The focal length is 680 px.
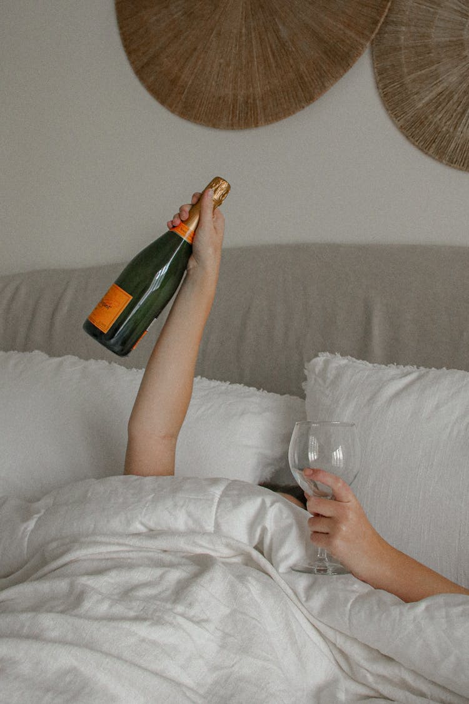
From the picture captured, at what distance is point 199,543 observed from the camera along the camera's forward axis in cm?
87

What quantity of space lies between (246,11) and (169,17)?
0.23 metres

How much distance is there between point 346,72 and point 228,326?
2.33 feet

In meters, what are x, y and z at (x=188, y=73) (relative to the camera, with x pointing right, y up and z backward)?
(-0.13, 0.77, -1.88)

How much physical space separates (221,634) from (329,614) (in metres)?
0.14

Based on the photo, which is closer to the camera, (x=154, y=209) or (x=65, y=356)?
(x=65, y=356)

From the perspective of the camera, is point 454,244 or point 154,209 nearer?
point 454,244

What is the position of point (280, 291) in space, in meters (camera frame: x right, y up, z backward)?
(0.11, 0.14, -1.60)

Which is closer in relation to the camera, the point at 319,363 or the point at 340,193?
the point at 319,363

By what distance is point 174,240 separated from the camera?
1.27 meters

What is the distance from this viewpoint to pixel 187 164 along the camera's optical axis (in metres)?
1.95

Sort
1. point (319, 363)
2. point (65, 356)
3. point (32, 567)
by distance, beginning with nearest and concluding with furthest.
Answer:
point (32, 567), point (319, 363), point (65, 356)

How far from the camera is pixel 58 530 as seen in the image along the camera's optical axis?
937mm

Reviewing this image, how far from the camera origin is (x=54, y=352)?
1809 mm

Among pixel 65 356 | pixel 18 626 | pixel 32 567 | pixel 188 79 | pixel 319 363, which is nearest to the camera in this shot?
pixel 18 626

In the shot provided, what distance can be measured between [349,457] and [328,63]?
4.05 feet

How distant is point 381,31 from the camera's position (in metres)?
1.67

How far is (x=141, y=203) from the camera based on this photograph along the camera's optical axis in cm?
202

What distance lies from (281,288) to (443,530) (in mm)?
749

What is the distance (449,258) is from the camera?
1473mm

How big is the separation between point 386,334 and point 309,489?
657 millimetres

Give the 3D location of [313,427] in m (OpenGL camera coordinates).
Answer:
(0.10, -0.09, -0.84)

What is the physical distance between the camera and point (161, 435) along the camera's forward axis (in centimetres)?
119
